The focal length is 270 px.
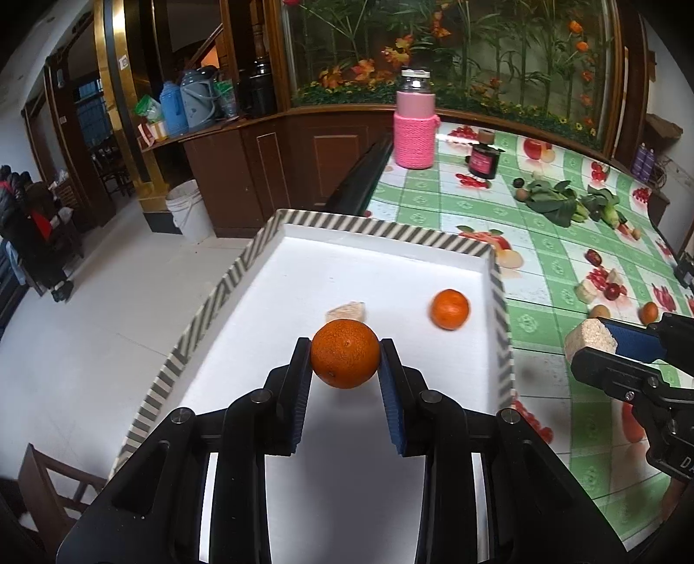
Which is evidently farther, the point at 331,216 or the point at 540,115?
the point at 540,115

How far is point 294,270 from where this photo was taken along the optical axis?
257mm

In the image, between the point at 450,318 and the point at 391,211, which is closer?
the point at 450,318

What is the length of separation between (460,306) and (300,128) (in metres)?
1.32

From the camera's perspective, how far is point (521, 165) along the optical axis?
0.47m

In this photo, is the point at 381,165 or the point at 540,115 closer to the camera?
the point at 381,165

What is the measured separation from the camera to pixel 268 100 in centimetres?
106.6

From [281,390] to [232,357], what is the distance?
0.13 m

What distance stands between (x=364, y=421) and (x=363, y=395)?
18 mm

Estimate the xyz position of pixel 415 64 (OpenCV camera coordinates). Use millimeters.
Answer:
(330, -1007, 888)

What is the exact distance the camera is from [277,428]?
0.230 ft

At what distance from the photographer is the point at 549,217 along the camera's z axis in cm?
32.8

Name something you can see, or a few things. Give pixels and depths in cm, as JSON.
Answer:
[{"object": "white tray", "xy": [381, 230], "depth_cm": 25.7}, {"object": "beige chunk", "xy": [347, 310], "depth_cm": 20.3}]

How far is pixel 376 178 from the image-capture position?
0.41 meters

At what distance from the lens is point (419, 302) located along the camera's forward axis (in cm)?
22.9

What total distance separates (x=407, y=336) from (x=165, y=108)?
1.68 metres

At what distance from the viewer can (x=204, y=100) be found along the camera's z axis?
3.227ft

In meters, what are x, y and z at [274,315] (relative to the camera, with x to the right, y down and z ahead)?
(-0.058, 0.026, 0.221)
